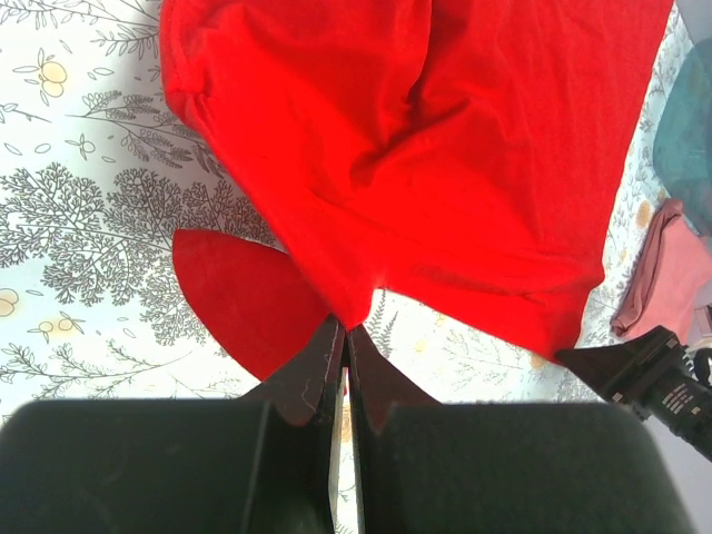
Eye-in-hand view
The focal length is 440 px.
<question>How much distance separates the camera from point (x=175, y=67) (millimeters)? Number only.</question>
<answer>217</answer>
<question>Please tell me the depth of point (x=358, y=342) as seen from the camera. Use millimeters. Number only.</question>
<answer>112</answer>
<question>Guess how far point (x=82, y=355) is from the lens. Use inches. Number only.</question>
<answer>9.7</answer>
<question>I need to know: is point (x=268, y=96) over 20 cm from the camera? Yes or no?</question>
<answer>Yes.</answer>
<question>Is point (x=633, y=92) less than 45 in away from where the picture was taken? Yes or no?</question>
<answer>Yes.</answer>
